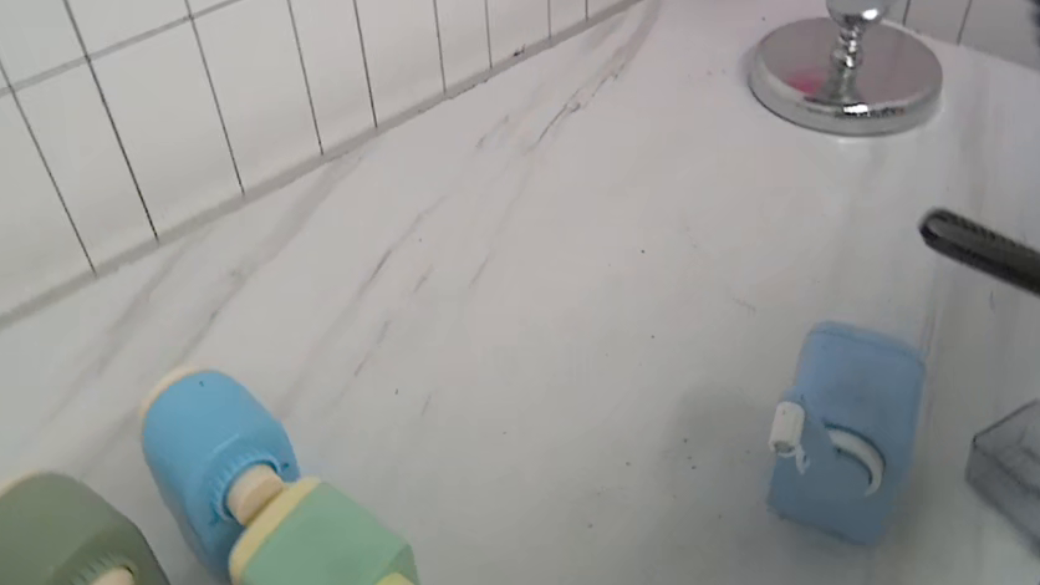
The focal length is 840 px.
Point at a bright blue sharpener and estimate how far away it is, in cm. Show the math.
Location: (850, 406)
Endpoints: (811, 525), (880, 333)
Span in the image = sqrt((880 - 811)**2 + (525 - 333)**2) = 204 px
True span ~ 9.2 cm
Distance = focal length * true span / span in the image = 840 * 9.2 / 204 = 37.9 cm
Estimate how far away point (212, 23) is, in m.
0.622
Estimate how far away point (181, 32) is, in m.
0.609
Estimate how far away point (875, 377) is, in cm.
37.9
